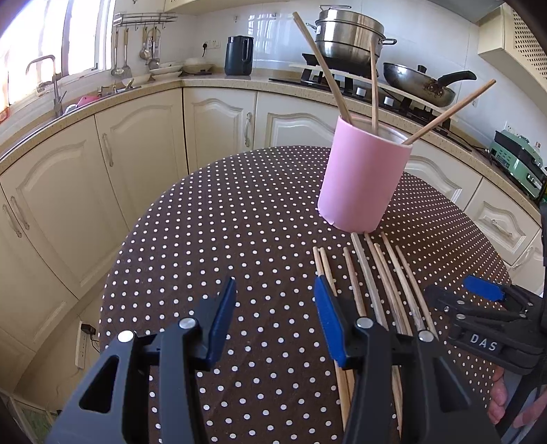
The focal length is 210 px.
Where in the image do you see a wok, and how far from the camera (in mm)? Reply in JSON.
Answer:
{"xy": [422, 82], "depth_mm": 481}

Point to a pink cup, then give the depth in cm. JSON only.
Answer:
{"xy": [364, 176], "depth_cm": 18.3}

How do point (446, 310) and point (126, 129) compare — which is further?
point (126, 129)

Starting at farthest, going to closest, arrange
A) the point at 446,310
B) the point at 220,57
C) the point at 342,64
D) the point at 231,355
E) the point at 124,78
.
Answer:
the point at 220,57 → the point at 124,78 → the point at 342,64 → the point at 446,310 → the point at 231,355

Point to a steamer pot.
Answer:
(349,33)

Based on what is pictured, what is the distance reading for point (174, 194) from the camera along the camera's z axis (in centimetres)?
24.5

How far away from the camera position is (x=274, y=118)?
0.697 m

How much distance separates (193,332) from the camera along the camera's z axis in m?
0.068

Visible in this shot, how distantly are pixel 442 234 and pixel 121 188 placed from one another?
3.378 feet

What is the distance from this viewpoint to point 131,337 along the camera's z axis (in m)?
0.059

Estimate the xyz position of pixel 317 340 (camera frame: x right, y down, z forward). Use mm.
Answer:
(32, 86, 137)

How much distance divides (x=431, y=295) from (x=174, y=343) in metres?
0.230

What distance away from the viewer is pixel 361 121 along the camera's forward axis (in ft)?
0.692

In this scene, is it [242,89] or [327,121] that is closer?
[327,121]

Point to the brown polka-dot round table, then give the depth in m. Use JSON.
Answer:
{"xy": [237, 221], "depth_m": 0.221}

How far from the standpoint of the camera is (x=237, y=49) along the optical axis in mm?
800

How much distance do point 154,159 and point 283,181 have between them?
81.7cm

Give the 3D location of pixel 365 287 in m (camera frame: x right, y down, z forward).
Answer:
(0.083, 0.059, 0.174)

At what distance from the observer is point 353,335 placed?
0.072m

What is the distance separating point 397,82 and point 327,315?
860mm

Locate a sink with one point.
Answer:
[80,99]

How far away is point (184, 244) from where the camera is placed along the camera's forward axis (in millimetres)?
191

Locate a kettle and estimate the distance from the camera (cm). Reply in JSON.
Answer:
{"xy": [239, 55], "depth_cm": 82.6}
